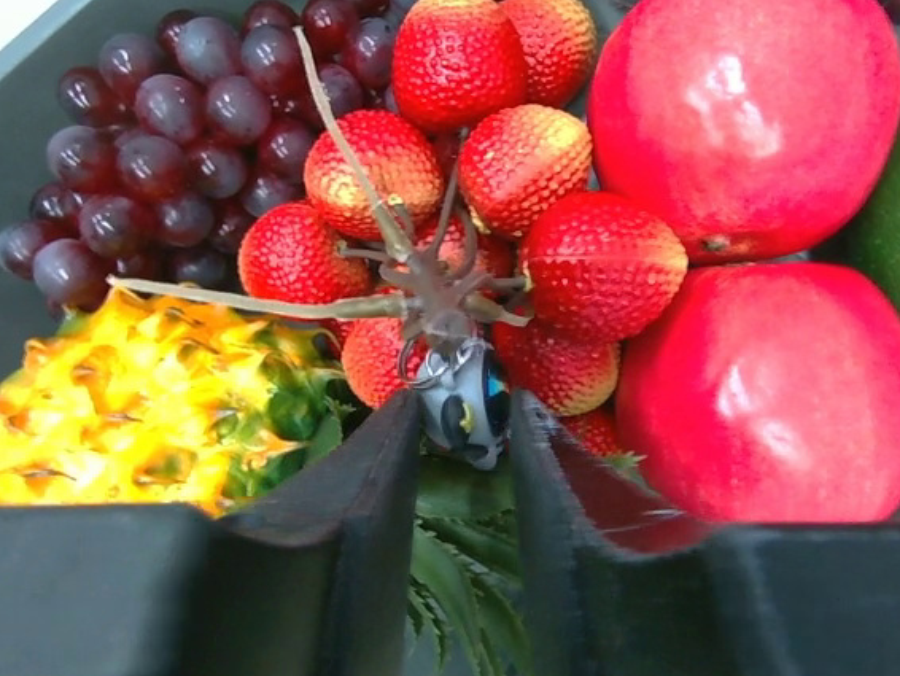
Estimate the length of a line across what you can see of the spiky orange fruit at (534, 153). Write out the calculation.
Real size ≈ 3.6 cm
Edge pixels: (470, 203), (580, 119)
Size in pixels = √((580 - 470)² + (203 - 119)²) = 138 px
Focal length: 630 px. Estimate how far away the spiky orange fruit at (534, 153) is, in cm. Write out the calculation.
Distance from the camera = focal length × real size / size in pixels = 630 × 3.6 / 138 = 16.4 cm
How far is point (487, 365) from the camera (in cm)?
13.0
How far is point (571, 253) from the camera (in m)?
0.133
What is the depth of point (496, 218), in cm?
16.0
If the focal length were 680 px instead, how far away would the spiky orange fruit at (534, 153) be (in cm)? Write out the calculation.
Distance from the camera = focal length × real size / size in pixels = 680 × 3.6 / 138 = 17.7 cm
